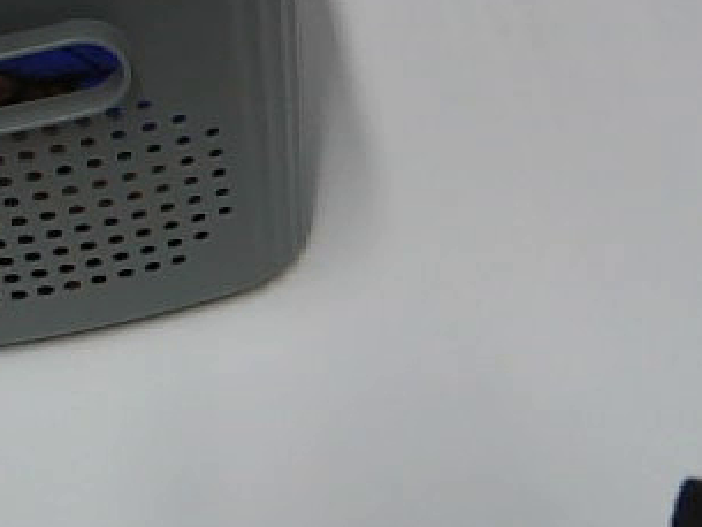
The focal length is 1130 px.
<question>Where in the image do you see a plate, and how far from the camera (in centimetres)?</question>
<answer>Not in the image.</answer>
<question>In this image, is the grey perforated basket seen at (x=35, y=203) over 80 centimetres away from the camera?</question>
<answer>No.</answer>
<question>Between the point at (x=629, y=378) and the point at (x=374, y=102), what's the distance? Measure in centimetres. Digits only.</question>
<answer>18.0</answer>
